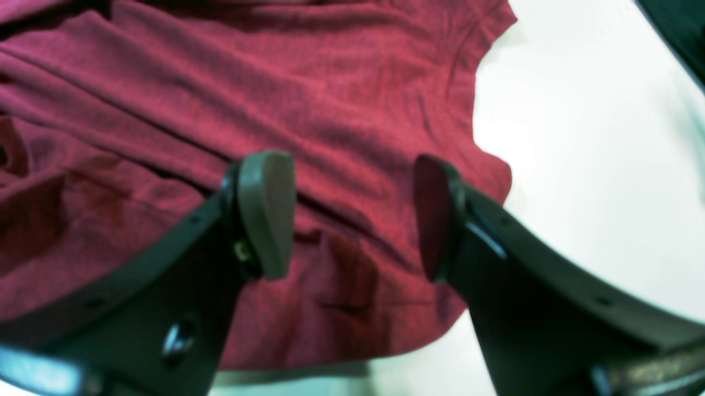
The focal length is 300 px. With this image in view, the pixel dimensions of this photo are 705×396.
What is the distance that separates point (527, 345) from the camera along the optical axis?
0.062m

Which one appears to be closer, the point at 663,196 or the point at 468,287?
the point at 468,287

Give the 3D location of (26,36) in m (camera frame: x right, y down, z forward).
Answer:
(-0.208, -0.103, 0.187)

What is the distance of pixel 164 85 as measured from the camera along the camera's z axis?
6.71 inches

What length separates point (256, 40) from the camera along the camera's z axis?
206 millimetres

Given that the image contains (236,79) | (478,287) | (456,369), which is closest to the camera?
(478,287)

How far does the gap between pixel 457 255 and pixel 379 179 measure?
84 millimetres

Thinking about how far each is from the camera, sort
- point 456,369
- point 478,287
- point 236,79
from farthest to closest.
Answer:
point 236,79
point 456,369
point 478,287

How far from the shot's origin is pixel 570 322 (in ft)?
0.170

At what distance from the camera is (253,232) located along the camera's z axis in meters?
0.083

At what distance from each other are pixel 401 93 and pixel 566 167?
0.369 feet

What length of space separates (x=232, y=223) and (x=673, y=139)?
28.5 centimetres

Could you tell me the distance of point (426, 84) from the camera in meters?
0.202

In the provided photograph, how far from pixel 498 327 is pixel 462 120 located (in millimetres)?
148

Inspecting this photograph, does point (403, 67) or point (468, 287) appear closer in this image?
point (468, 287)

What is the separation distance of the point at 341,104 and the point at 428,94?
0.196ft

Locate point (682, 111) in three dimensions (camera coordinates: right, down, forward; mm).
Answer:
(241, -64, 217)

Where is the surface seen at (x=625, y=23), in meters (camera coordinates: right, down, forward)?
(0.234, -0.151, 0.256)

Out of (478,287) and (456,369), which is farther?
(456,369)

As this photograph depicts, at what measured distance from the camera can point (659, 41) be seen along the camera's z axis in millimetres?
249

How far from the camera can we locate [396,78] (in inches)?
7.97

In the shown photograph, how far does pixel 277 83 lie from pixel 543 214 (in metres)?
0.171

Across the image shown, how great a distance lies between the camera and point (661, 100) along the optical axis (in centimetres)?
21.9
